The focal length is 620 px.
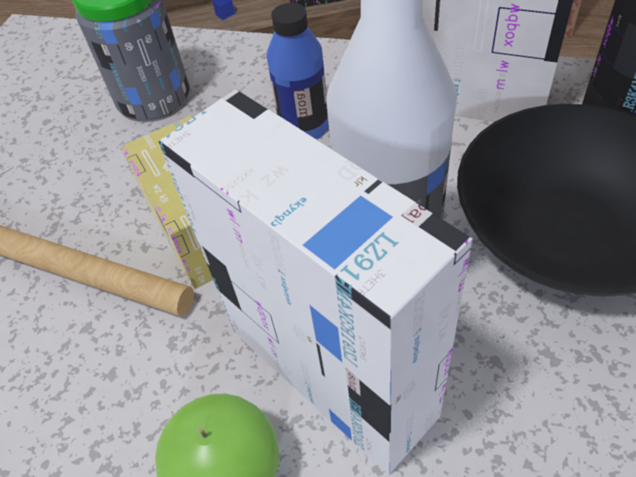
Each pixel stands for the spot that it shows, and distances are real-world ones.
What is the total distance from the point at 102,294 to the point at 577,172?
42.5 cm

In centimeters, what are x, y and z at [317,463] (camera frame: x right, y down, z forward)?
(0.0, 15.3, 42.6)

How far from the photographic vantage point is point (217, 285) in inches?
17.07

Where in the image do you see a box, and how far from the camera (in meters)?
[324,270], 0.272 meters

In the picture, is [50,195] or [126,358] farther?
[50,195]

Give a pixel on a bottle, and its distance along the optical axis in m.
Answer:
(297,71), 0.548 m

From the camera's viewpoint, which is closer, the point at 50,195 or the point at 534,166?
the point at 534,166

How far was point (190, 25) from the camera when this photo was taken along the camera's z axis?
165.2 cm

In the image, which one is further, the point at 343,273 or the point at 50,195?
the point at 50,195

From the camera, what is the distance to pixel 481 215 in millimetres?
516

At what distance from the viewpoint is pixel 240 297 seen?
0.409 meters

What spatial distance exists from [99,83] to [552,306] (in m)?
0.530

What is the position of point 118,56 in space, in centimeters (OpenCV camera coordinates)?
(-18.8, -17.1, 58.7)

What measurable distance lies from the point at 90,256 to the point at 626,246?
439mm

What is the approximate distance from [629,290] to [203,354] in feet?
1.023

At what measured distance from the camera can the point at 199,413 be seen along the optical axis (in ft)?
1.250

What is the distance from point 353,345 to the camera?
12.04 inches

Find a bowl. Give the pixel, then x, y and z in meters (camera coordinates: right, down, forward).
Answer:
(556,196), at (0.207, -0.036, 0.543)

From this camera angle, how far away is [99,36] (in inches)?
22.55

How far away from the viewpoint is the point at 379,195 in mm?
292
